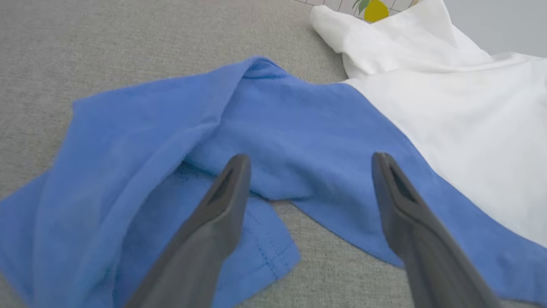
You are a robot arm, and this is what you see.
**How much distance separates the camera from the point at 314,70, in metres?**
~0.259 metres

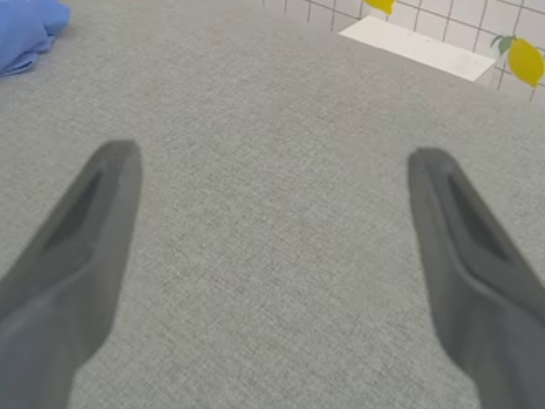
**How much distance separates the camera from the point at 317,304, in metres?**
~0.309 metres

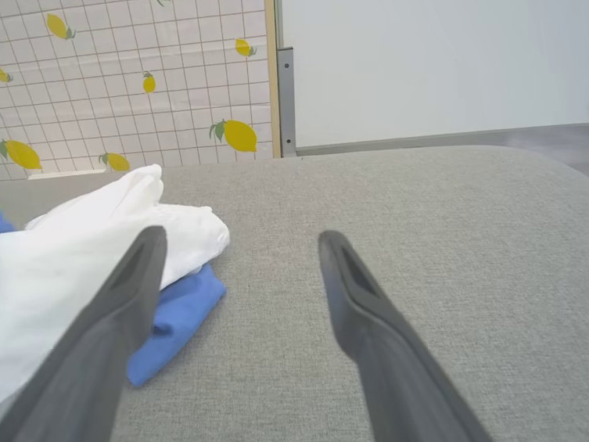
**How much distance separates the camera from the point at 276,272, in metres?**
~0.301 metres

